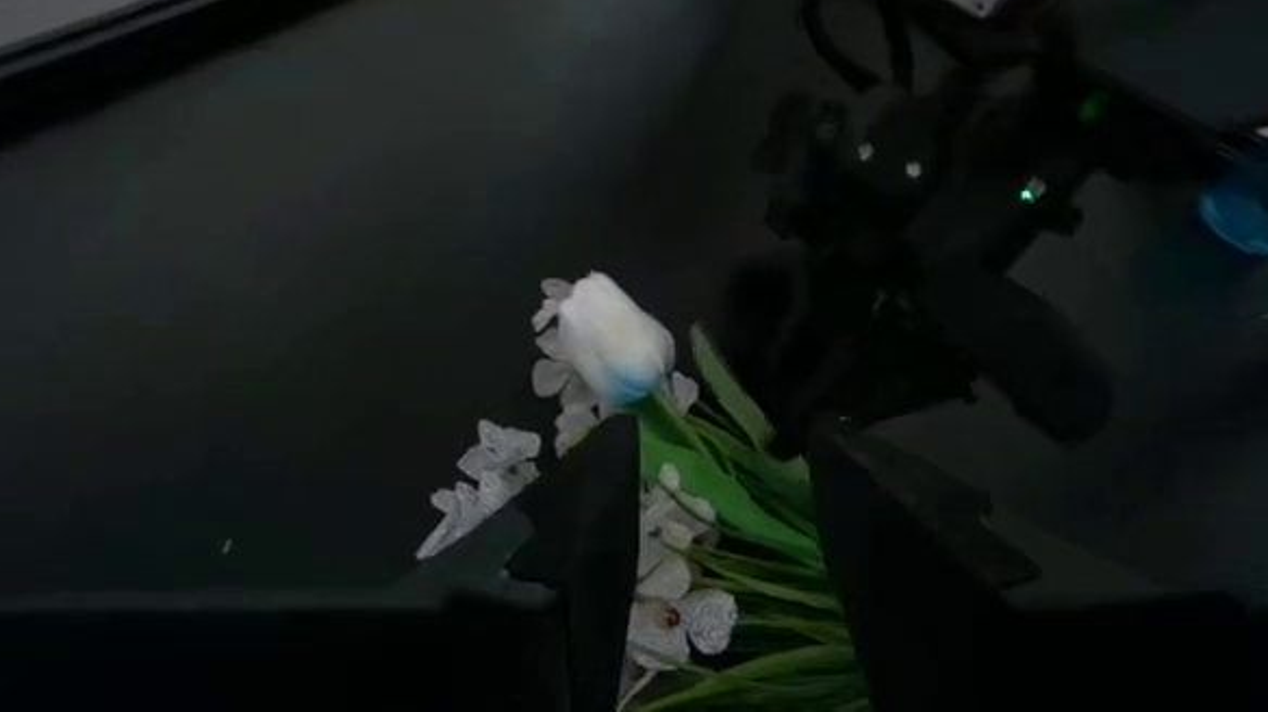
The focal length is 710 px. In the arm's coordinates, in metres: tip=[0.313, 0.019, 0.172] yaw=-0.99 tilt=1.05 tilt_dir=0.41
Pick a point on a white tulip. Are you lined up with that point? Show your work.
White tulip: pixel (619, 344)
Where the gripper would land, going straight down: (550, 689)
Error right in the image ≈ 0.003 m
Error up in the image ≈ 0.097 m
Image right, in the arm's axes = (cos(yaw), sin(yaw)) = (cos(-0.99), sin(-0.99)) = (0.549, -0.836)
Image up, in the arm's axes = (-sin(yaw), cos(yaw)) = (0.836, 0.549)
Move = error right · image right + error up · image up = 0.003 · (0.549, -0.836) + 0.097 · (0.836, 0.549) = (0.083, 0.051) m
Goal = tip + move = (0.313, 0.019) + (0.083, 0.051) = (0.396, 0.070) m
Length of the move = √(0.083² + 0.051²) = 0.097 m
Lined up (within 0.02 m)? 0.097 ≥ 0.02, so no
